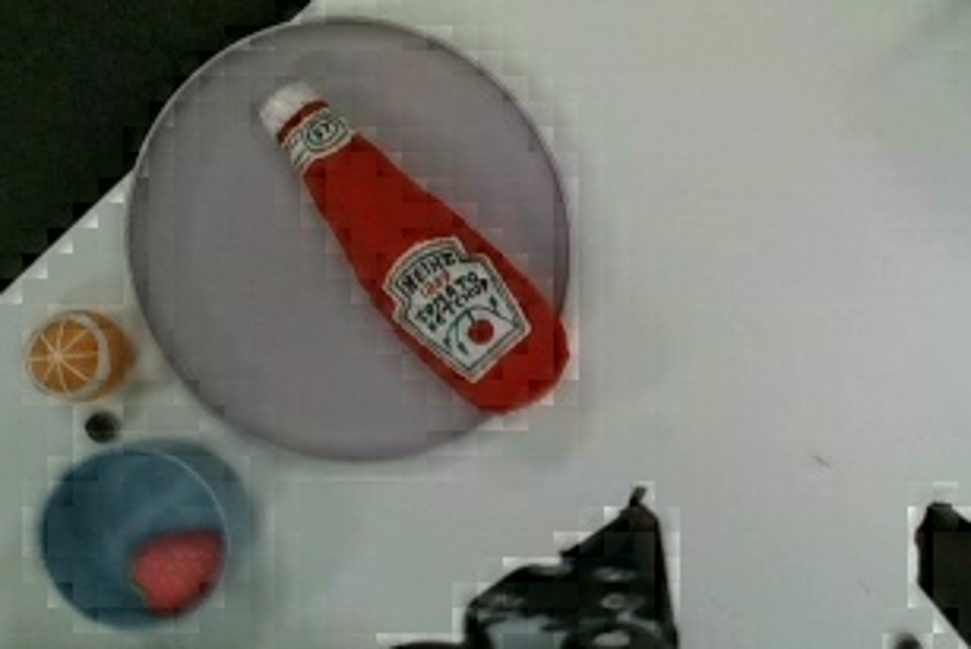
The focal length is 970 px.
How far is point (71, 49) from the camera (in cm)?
123.3
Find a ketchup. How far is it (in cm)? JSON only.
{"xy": [419, 286], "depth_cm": 49.5}
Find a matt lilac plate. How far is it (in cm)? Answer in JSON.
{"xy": [238, 346], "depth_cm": 54.1}
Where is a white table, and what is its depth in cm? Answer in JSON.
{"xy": [871, 318], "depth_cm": 56.5}
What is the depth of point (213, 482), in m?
0.544
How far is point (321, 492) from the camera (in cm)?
55.0
